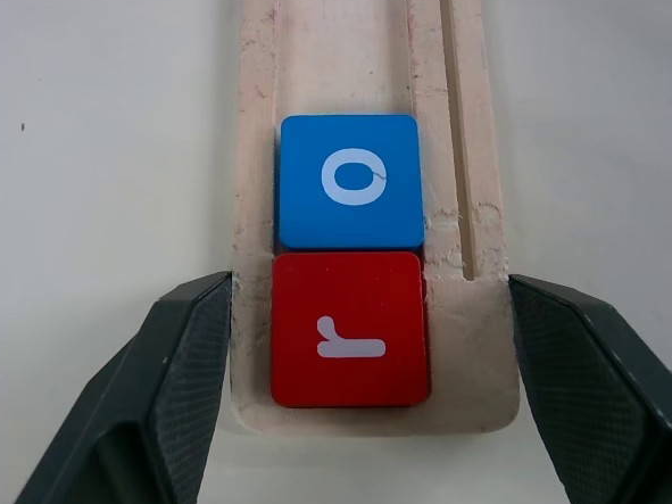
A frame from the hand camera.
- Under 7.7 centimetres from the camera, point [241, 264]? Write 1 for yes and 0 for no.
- 0
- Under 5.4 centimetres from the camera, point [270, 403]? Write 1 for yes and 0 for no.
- 0
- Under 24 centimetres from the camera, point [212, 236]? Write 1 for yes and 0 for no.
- 1
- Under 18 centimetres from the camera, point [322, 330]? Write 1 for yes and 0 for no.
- 1
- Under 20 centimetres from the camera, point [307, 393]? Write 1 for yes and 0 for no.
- 1
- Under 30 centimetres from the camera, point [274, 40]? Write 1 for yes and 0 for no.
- 1
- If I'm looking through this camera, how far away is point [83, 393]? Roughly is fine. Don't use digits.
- six centimetres
